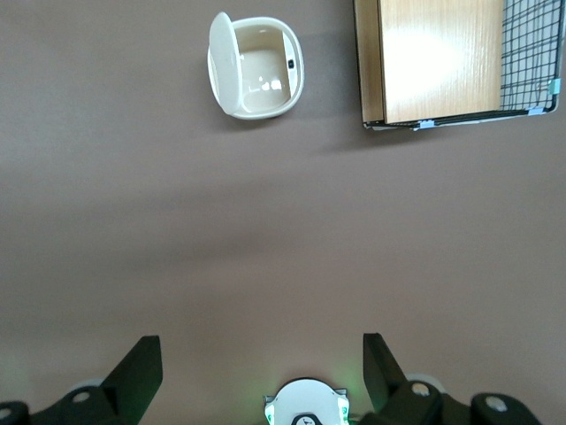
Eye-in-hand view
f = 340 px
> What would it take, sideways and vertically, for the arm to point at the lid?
Left by 7.8 cm; up by 21.1 cm.
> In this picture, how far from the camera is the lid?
44.7 cm.
